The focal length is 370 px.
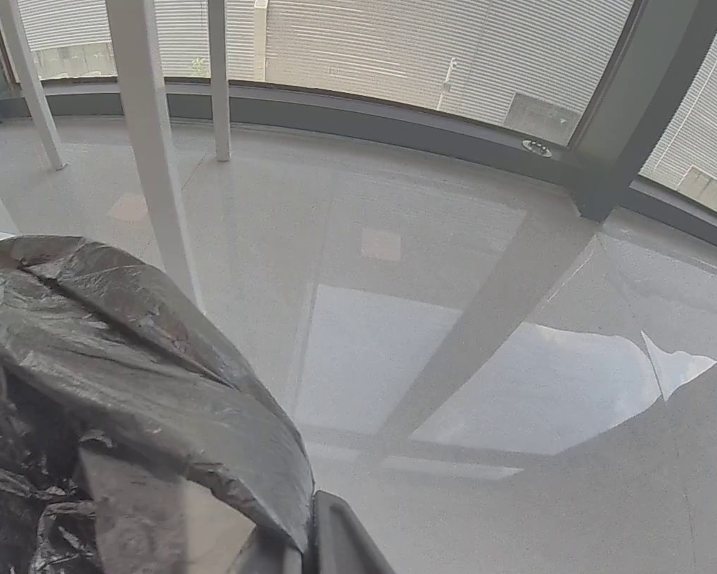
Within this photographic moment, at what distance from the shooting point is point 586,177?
718 mm

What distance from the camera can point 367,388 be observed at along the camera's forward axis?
0.389 meters

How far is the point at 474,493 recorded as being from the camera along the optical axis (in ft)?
1.087

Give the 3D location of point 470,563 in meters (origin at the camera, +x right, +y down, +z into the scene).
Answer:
(0.113, 0.252, 0.286)

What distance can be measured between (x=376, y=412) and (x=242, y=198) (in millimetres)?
391

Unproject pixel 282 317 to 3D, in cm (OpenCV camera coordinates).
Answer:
(-9.0, 3.6, 42.8)

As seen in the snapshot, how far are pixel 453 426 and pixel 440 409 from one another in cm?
2.2

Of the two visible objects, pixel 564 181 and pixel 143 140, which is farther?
pixel 564 181

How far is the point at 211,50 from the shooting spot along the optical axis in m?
0.480

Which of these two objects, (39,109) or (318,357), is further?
(39,109)

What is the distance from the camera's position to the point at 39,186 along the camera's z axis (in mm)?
505

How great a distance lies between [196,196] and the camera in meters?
0.550

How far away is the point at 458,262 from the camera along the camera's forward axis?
546mm

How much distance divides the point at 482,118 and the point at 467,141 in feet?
0.322

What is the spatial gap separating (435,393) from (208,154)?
56.7 cm

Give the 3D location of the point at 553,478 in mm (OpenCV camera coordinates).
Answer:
(220, 204, 354)

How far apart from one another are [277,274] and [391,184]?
299 millimetres

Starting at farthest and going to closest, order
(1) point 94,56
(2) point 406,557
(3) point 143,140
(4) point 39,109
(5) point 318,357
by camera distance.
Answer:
(1) point 94,56 > (4) point 39,109 > (5) point 318,357 > (2) point 406,557 > (3) point 143,140

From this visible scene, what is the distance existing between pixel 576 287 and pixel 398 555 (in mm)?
491

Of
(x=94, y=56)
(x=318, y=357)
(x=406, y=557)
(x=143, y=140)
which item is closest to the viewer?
(x=143, y=140)

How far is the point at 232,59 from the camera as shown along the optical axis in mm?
688

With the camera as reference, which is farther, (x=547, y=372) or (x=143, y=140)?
(x=547, y=372)

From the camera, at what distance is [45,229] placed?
1.480 ft
